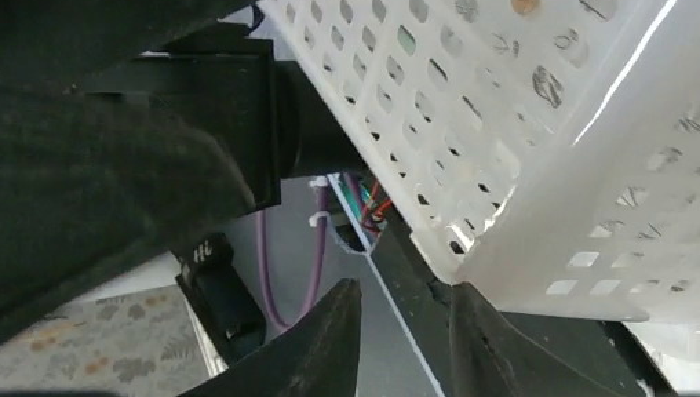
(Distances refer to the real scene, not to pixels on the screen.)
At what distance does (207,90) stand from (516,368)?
0.666ft

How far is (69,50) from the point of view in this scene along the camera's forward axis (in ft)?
0.521

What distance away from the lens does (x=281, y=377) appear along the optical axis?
85mm

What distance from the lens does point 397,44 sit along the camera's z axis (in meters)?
0.149

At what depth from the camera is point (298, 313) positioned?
19.18 inches

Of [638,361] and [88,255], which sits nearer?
[88,255]

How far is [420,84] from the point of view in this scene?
5.74 inches

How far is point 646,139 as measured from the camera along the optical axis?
0.112m

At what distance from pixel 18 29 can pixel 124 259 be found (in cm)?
10.7

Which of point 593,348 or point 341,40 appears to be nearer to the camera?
point 341,40

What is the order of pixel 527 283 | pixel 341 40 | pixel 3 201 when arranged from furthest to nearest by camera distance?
1. pixel 341 40
2. pixel 527 283
3. pixel 3 201

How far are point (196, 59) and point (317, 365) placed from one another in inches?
7.54

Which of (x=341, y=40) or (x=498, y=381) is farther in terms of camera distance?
(x=341, y=40)

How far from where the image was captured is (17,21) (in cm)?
15.4

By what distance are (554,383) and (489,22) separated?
0.077 meters

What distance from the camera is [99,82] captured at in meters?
0.256

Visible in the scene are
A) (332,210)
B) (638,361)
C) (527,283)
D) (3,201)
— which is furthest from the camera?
(332,210)

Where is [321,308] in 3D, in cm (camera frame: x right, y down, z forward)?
(-0.5, 2.2, 12.0)

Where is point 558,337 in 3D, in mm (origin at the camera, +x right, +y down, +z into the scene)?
(92, 61, 253)

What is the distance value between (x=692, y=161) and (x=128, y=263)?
0.361ft

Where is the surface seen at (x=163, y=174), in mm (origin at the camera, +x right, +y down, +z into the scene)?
(-22, -3, 72)

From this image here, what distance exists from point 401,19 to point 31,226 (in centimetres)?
10.0

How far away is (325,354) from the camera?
95 millimetres
